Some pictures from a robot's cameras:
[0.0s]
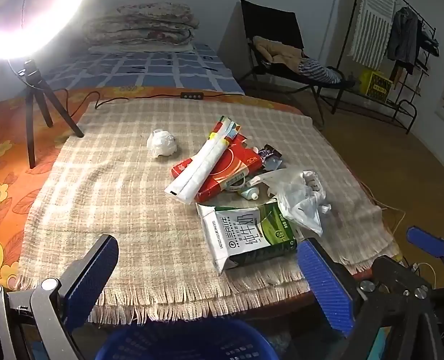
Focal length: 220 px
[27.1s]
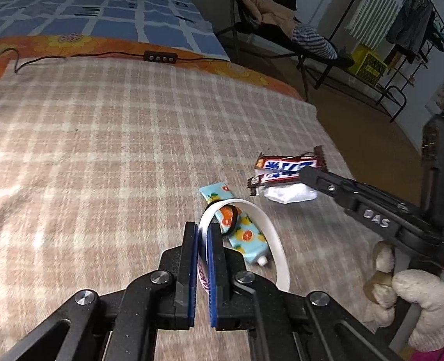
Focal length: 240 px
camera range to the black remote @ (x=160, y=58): 41 centimeters
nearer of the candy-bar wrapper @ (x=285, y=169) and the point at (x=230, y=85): the candy-bar wrapper @ (x=285, y=169)
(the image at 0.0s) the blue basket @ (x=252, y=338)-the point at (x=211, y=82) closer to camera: the blue basket @ (x=252, y=338)
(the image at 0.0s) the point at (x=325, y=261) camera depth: 9 centimeters
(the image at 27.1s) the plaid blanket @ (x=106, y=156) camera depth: 24 centimeters
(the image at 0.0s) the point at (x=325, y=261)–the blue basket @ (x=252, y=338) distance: 24 centimeters
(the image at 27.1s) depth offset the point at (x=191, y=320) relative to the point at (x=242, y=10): -96 centimeters
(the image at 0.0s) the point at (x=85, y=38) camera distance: 95 centimeters
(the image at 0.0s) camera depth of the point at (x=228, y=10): 145 centimeters
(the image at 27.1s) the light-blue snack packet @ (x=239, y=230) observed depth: 25 centimeters
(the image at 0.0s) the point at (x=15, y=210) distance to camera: 24 centimeters
